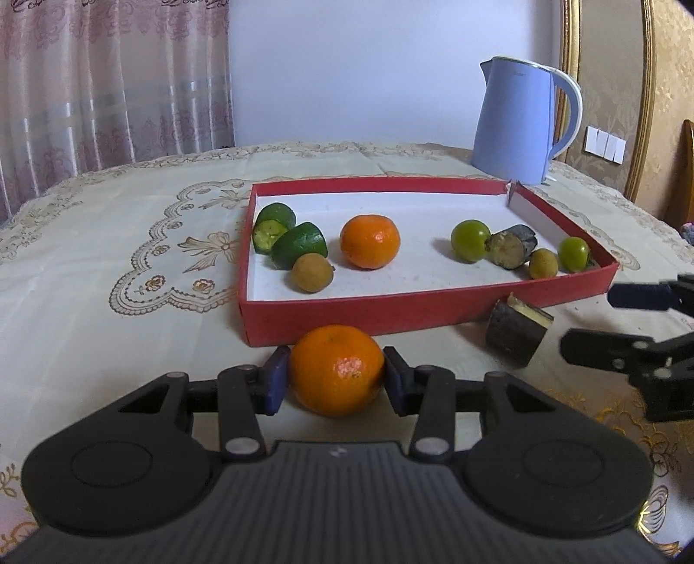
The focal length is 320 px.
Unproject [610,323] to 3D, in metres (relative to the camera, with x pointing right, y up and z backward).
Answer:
(0.226, -0.041, -0.195)

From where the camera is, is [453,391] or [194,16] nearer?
[453,391]

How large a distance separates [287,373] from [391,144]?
632 millimetres

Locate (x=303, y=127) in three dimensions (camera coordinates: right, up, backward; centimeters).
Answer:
(-13.7, 57.2, -116.2)

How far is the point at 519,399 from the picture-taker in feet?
0.256

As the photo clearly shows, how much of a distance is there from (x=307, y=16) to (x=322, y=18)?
60 millimetres

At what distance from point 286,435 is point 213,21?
1413 millimetres

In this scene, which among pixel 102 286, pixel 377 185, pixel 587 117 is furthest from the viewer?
pixel 587 117

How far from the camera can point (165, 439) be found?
5.7 cm

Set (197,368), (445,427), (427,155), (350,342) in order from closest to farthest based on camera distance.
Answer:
(445,427), (350,342), (197,368), (427,155)

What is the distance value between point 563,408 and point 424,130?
1180 mm

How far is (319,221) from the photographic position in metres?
0.309

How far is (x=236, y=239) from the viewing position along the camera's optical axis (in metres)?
0.281

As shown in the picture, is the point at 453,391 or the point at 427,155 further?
the point at 427,155

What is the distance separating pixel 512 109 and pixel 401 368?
53.7 cm

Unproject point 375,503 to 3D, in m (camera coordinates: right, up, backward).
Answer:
(0.006, -0.039, -0.045)

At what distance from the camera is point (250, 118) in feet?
3.866

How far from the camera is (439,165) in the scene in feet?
1.727

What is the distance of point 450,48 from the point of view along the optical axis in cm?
85.9

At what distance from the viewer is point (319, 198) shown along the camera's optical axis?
323 millimetres

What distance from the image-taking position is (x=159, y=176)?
45.1 centimetres

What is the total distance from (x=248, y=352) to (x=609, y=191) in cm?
86.6

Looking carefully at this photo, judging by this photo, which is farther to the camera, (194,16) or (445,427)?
(194,16)
